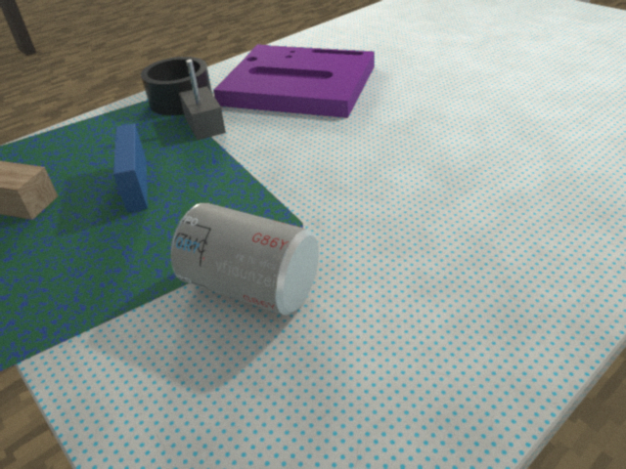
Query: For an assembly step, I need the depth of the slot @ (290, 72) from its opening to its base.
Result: ~1.0 cm
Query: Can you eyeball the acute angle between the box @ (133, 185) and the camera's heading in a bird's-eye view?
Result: ~11 deg
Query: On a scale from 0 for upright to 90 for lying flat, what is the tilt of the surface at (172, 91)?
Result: ~0 deg
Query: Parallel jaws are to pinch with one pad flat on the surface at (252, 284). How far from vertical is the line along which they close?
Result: ~73 deg
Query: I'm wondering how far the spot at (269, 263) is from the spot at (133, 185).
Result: ~23.0 cm
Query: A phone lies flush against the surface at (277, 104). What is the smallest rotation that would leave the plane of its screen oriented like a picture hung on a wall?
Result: ~0 deg
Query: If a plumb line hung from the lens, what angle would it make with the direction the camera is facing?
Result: ~50 deg
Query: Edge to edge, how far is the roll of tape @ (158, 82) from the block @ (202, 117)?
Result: ~0.9 cm
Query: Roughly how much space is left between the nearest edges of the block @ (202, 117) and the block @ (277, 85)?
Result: ~1.5 cm
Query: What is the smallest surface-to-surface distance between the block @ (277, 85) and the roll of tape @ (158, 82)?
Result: ~1.3 cm
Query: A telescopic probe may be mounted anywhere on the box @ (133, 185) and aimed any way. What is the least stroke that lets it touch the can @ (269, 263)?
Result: ~11.7 cm
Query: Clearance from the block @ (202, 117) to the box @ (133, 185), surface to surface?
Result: ~7.2 cm
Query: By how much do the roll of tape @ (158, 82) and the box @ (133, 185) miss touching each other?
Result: ~11.6 cm
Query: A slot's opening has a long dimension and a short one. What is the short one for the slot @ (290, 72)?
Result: ~2.9 cm
